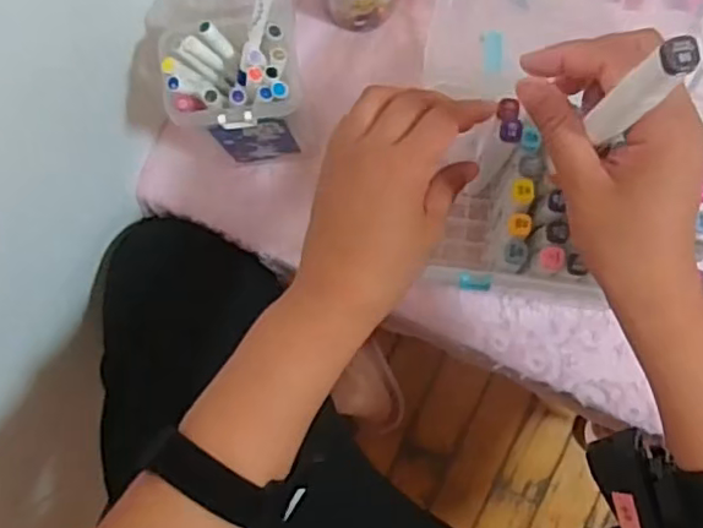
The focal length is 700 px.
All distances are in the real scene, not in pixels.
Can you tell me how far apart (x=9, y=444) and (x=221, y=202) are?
0.810ft

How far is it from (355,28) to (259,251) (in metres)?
0.197

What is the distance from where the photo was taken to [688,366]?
1.004 ft

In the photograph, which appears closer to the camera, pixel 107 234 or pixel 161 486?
pixel 161 486

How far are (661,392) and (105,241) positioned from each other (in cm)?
43.4

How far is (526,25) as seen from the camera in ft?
1.889

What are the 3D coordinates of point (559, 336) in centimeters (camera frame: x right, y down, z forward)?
(16.7, 5.9, 53.8)

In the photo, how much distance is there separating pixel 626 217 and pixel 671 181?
2.4 cm

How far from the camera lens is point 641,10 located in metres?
0.550

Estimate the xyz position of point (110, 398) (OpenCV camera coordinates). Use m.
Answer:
(-0.173, 0.101, 0.529)

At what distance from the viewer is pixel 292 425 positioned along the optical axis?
36.0cm

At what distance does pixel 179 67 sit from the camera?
0.471 meters

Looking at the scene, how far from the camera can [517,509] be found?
38.85 inches

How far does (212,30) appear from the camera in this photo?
0.463 m

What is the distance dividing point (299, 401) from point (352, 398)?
509 mm

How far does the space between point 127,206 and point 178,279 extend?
0.132 metres

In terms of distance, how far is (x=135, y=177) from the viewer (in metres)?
0.584

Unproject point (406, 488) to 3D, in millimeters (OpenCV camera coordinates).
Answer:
(82, 325, 981)

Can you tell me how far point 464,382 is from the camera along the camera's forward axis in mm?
1009
